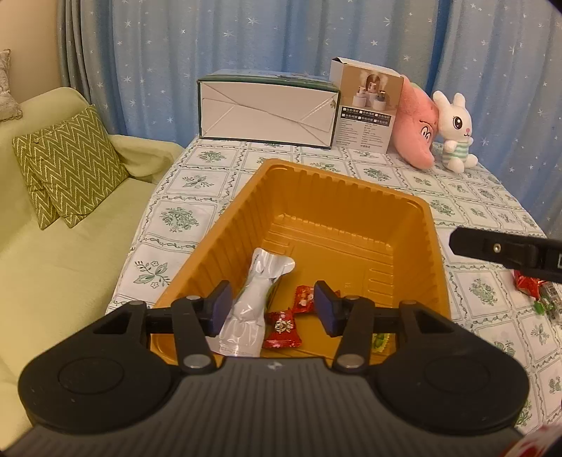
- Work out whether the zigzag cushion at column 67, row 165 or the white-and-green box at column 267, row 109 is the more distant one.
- The zigzag cushion.
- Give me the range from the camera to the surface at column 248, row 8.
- 24.3 inches.
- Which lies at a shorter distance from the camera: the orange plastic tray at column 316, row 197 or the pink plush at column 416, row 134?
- The orange plastic tray.
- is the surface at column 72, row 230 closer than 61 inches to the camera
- Yes.
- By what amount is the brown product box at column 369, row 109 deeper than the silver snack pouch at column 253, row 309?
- 10.7 inches.
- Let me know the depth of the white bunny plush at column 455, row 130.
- 18.2 inches.
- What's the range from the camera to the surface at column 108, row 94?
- 36.4 inches.
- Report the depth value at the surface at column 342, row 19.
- 23.2 inches.
